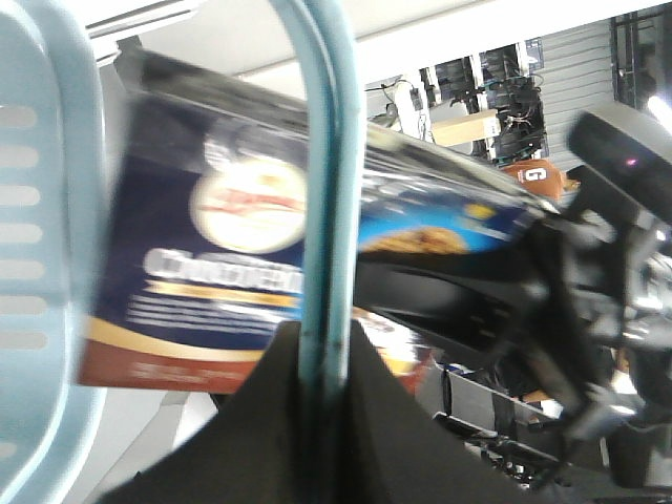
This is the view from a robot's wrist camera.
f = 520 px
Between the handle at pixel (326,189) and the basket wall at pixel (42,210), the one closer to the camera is the handle.
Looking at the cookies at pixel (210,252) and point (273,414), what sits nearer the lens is point (273,414).
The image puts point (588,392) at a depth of 10 inches.
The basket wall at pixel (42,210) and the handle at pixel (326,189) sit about 8 inches from each other.
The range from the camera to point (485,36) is 52 inches.
